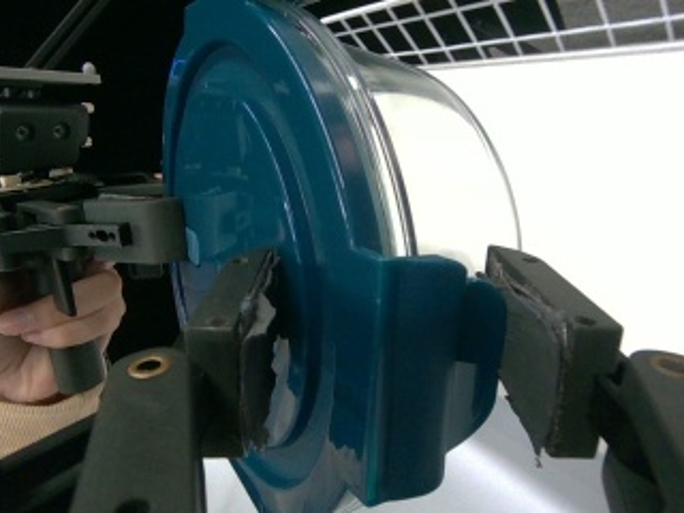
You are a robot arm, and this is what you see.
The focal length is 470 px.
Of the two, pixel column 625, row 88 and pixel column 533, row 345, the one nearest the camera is pixel column 533, row 345.
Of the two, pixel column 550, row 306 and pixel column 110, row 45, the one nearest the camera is pixel column 550, row 306.
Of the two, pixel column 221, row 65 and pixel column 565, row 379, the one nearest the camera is pixel column 565, row 379.
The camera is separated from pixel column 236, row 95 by 12 cm.
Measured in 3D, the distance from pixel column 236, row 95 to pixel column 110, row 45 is 103 cm.
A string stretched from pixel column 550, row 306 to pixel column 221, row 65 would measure 11 cm.
